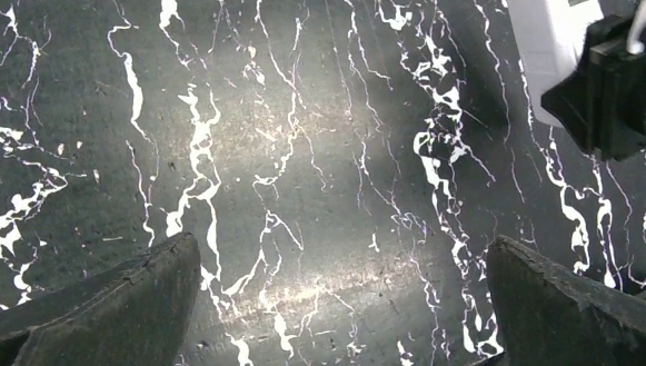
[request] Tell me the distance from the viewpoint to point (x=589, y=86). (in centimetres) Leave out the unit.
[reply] 30.5
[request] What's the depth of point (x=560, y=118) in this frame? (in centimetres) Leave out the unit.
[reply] 37.5
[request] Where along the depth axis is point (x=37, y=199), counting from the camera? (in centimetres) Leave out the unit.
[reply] 33.4
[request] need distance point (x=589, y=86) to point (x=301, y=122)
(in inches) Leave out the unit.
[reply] 8.3
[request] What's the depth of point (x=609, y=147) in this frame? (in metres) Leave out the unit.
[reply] 0.315
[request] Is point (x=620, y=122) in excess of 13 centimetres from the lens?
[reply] yes
